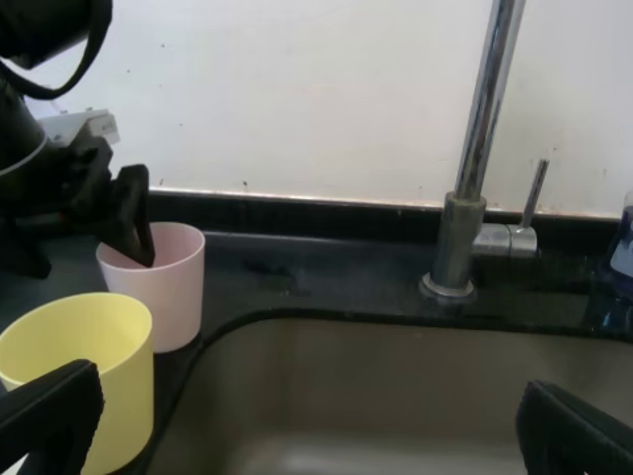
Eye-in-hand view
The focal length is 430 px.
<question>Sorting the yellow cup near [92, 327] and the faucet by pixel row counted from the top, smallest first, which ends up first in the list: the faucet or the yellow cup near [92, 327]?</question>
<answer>the faucet</answer>
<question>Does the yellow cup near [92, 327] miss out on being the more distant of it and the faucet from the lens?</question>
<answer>yes</answer>
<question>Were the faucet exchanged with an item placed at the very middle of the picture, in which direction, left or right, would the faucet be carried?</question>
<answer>left</answer>
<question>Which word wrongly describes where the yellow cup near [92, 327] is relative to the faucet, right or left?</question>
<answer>right</answer>
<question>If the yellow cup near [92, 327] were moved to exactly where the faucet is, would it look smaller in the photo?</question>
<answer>yes</answer>
